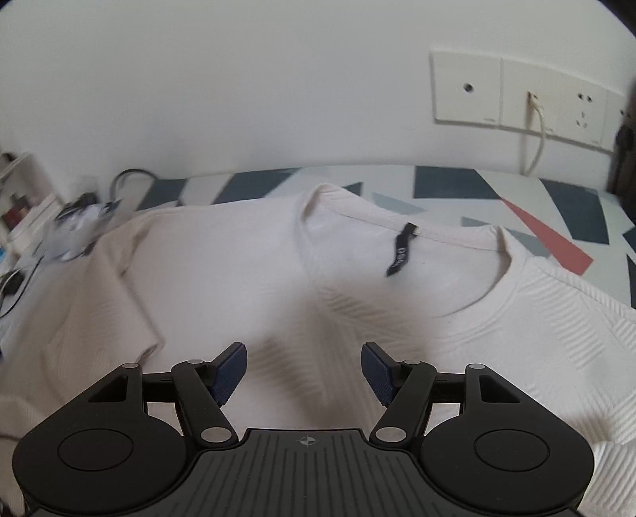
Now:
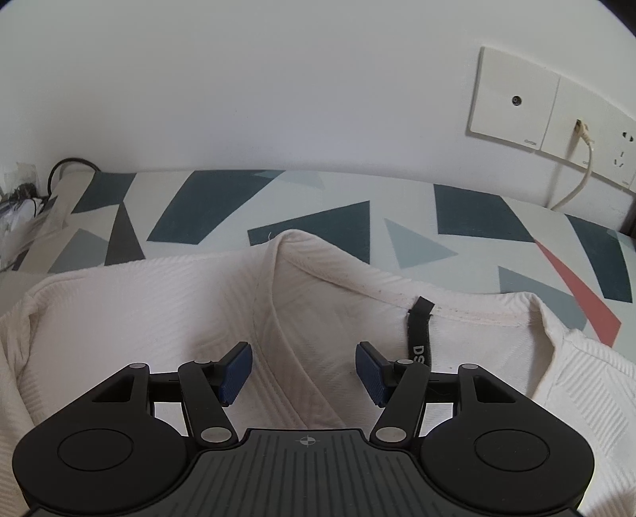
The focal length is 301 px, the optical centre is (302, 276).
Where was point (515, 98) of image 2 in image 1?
[467, 86]
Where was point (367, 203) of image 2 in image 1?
[360, 183]
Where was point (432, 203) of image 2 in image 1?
[412, 179]
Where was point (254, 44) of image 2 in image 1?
[268, 76]
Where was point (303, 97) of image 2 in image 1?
[308, 111]
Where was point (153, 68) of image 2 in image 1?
[196, 97]
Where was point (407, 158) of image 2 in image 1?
[392, 148]
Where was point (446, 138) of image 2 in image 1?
[419, 128]
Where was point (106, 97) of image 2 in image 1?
[161, 120]
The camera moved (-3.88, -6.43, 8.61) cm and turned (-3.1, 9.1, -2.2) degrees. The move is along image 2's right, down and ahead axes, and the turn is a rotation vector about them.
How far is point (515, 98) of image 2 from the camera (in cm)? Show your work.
Same point in image 1: (467, 86)
Lens distortion: too large to triangulate
Depth by eye ≈ 18.8 cm
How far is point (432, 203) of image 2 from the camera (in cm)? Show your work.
Same point in image 1: (412, 179)
Lens distortion: too large to triangulate
Depth by eye ≈ 26.2 cm
